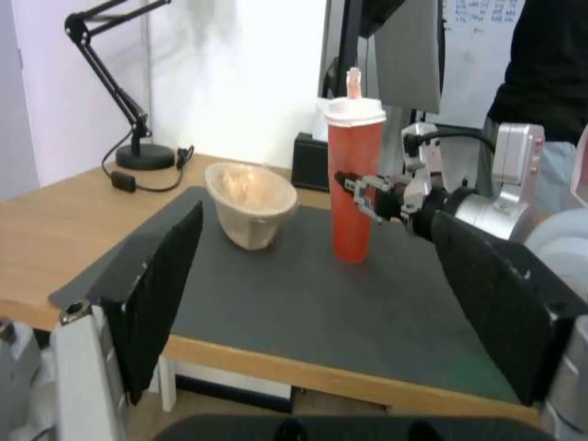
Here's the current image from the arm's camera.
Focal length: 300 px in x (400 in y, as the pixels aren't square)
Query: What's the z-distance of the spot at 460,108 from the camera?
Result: 2.671m.
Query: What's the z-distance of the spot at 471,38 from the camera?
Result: 2.504m.
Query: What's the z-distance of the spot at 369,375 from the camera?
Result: 0.304m.
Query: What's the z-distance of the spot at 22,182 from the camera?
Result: 0.981m.
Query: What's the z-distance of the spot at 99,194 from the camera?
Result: 0.599m.
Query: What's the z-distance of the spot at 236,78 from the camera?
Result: 0.899m.
